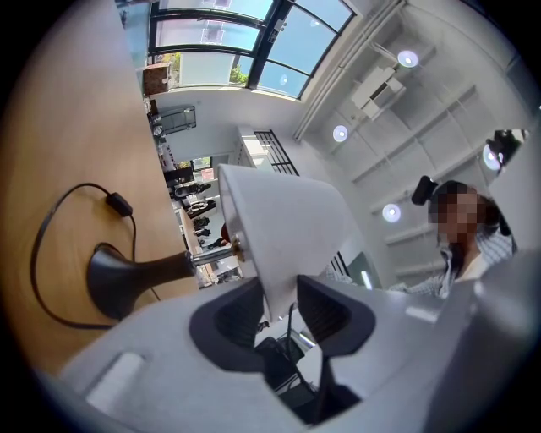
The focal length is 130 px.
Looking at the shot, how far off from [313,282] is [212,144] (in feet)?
15.044

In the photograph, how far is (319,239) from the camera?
0.129 meters

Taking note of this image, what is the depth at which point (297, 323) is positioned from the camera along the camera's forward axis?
160.1 cm

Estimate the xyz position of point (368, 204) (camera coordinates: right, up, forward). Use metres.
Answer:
(3.492, 0.410, 4.166)

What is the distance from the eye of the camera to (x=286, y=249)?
11.0 centimetres

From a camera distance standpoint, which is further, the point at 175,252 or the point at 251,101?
the point at 251,101

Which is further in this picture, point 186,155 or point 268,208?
point 186,155

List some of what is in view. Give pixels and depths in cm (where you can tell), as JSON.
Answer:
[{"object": "inline switch", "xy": [119, 204]}, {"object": "shade", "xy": [283, 238], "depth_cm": 11.0}]

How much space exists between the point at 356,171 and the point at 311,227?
5.200 meters

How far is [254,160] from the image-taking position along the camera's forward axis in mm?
3095

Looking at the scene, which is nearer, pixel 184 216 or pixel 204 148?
pixel 184 216

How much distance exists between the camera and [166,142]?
2491 millimetres

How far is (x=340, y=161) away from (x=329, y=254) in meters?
5.487

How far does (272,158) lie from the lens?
3.621m

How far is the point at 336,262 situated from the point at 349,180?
3.225 meters

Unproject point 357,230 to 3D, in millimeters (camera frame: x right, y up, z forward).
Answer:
(2617, -494, 3652)

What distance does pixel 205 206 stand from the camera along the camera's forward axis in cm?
546.8

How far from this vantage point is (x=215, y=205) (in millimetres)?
5774
